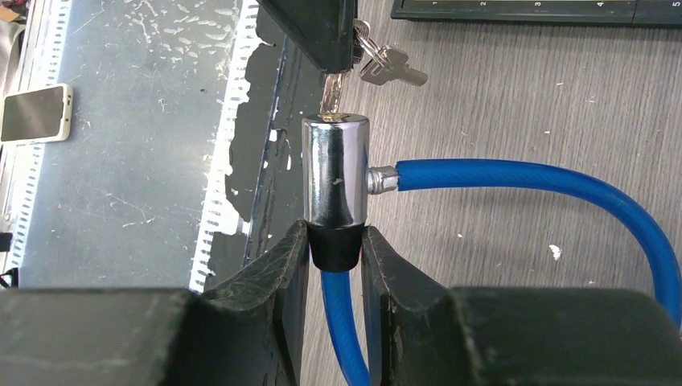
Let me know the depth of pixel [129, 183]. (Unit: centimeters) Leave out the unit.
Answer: 42.3
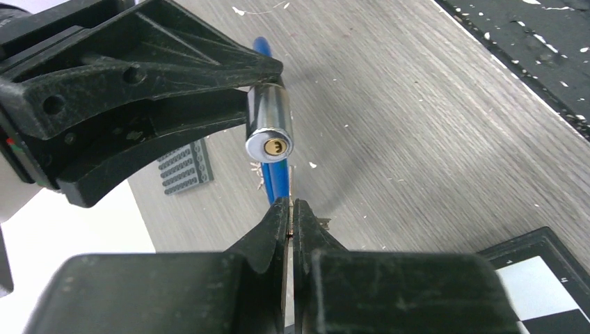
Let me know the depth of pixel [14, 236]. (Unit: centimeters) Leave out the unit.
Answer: 59.1
